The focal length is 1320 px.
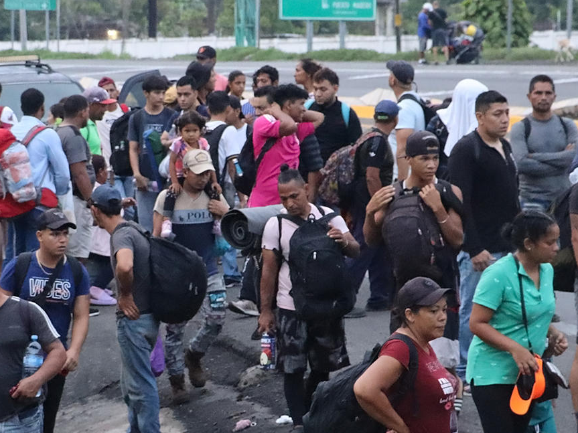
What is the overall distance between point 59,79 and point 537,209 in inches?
354

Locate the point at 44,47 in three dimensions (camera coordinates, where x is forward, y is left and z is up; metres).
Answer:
(68.49, 12.78, 8.83)

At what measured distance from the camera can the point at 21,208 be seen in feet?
35.0

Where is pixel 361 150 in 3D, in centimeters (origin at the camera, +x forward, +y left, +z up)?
(1021, -56, 51)

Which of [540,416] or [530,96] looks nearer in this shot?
[540,416]

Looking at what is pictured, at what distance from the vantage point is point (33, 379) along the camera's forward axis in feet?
23.7

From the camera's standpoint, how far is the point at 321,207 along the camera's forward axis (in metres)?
8.75

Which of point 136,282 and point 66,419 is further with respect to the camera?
point 66,419

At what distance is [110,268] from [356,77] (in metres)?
25.3

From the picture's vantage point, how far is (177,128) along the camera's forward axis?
10.5 meters

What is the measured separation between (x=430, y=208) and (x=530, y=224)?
127cm

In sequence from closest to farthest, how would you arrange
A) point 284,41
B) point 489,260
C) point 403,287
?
1. point 403,287
2. point 489,260
3. point 284,41

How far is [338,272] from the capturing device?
26.3 ft

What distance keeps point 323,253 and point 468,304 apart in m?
1.28

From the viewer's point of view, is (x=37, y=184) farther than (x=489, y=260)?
Yes

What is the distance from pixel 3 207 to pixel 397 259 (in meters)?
4.25

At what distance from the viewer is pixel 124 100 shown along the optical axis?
1632 centimetres

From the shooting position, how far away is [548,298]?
6648 mm

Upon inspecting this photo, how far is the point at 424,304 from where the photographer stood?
580cm

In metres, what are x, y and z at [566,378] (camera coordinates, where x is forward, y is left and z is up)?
(9.27, -1.93, -1.13)

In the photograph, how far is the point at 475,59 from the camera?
39.5 meters

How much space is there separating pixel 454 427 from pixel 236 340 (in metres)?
4.99

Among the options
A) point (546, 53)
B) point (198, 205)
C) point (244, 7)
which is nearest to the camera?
point (198, 205)
